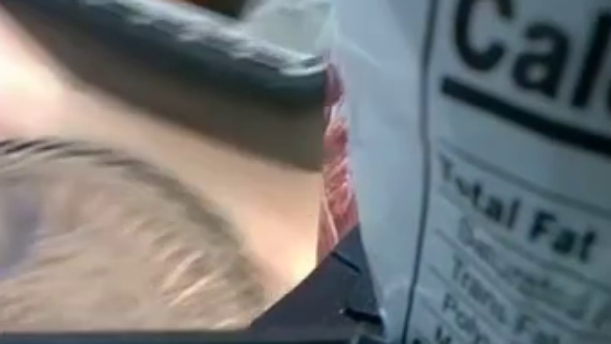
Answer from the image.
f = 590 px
- If I'm looking through this camera, how far away is the surface at (193, 213)?
- It's 47.5 centimetres away.
- How far does the surface at (249, 56) lie from the point of view of this shot?
- It's roughly 31.4 centimetres from the lens.
- What depth does the camera see the surface at (296, 254) at?
- I'd say 46.7 centimetres.
- Depth of the surface at (148, 76) from the viewer?
- Maybe 37.2 centimetres.
- How much more remote from the camera is the surface at (237, 281) than the surface at (309, 141)?
- 8.3 centimetres farther.
